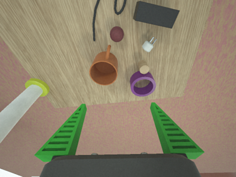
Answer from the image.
Q: Is the block located at x=155, y=14 nearer the camera than the point at x=204, y=72, or is it the reverse?
A: The block located at x=155, y=14.
Q: In terms of distance to the camera, which is greater: the ball located at x=116, y=34 or the mug located at x=104, y=69?
A: The mug.
Q: What's the straight distance from the cylinder located at x=143, y=67 over to the charger located at x=148, y=45?
A: 6.8 centimetres.
Q: How far back from the lens is the point at x=197, y=114?
A: 156.1 centimetres.
Q: What is the distance between the camera and the charger located at x=148, y=45?
A: 32.2 centimetres.
Q: Where along the depth axis is the point at x=93, y=99, counting from the camera?
A: 51.2 centimetres.
Q: is the cylinder located at x=143, y=67 nearer to camera compared to the point at x=221, y=70
(Y/N)
A: Y.
